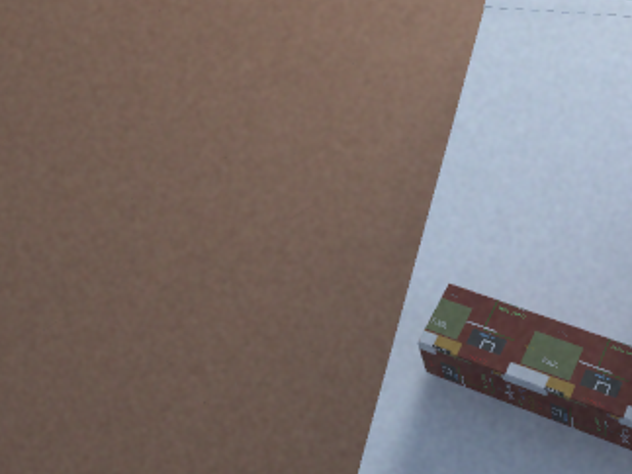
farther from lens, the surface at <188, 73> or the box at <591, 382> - the surface at <188, 73>
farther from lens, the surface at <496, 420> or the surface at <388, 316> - the surface at <388, 316>
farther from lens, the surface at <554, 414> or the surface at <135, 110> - the surface at <135, 110>
